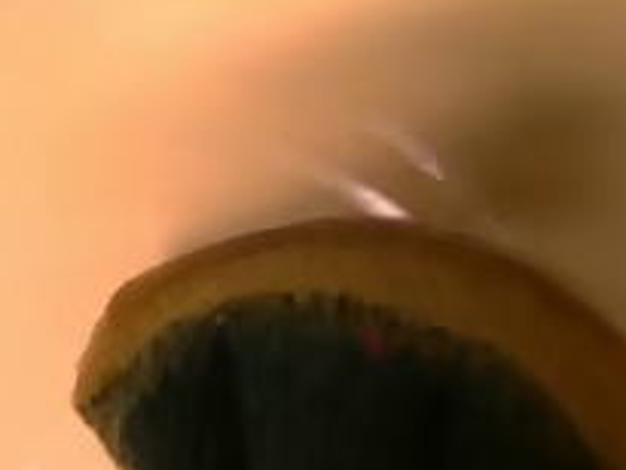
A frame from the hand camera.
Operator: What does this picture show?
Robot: It is a blurry close-up of a rounded object with a tan-brown edge and a dark inner area, in front of a soft peach and brown background with two bright streaks.
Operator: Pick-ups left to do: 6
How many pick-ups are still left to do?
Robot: There are 6 pick-ups left to do.
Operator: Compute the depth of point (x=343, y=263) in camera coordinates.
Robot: 9.6 centimetres, roughly.
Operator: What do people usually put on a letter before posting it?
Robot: A postage stamp
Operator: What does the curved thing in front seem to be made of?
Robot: Hard to tell; it's too blurry
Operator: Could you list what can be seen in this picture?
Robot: A curved brownish-and-dark object, a blurry background, bright glints
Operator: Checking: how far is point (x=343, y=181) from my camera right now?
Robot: 10.0 centimetres from the camera.
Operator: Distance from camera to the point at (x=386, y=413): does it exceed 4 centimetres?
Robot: yes
